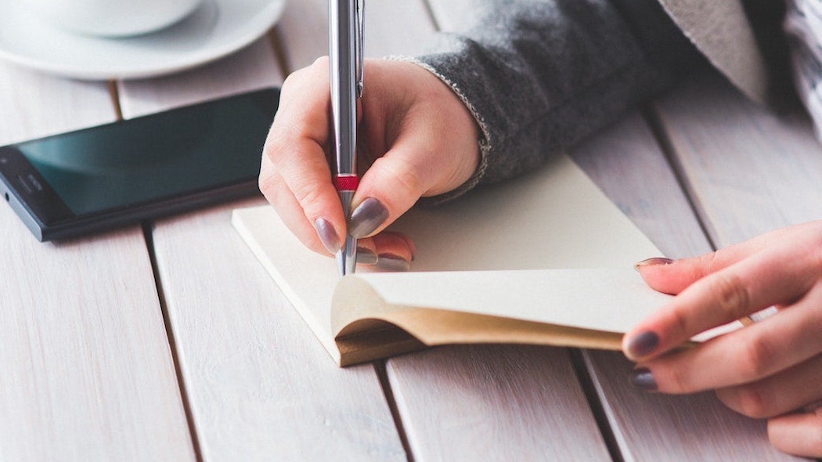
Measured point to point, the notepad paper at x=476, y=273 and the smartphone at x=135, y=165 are 168 mm apart.
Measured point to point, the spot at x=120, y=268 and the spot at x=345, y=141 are 101 mm apart.
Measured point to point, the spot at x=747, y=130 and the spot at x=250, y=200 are 231 mm apart.
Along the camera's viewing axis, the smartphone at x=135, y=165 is 578 mm out.
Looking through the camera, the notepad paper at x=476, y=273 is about 483 mm away.
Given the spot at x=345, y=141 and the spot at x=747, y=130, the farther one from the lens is the spot at x=747, y=130.
